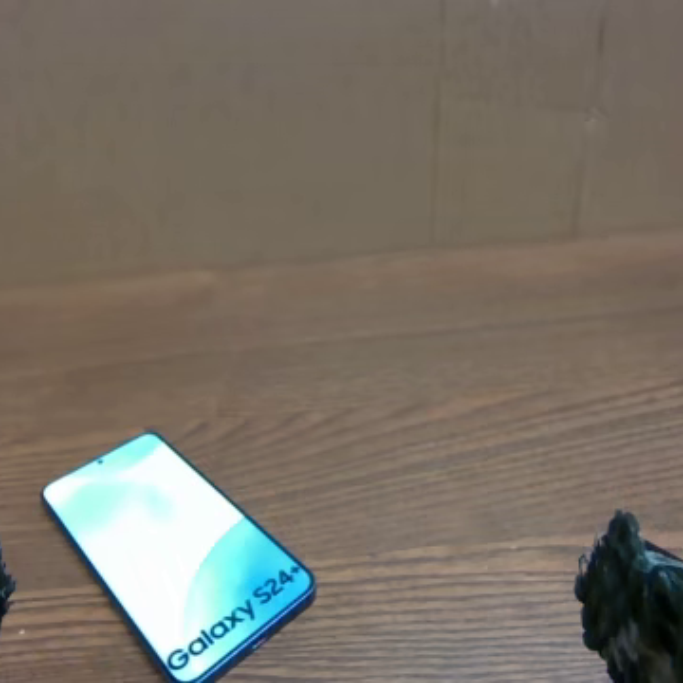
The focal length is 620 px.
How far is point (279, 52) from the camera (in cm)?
52.1
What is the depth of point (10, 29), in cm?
49.8
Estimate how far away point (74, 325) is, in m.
0.535
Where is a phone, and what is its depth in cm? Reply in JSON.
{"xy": [205, 581], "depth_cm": 28.5}
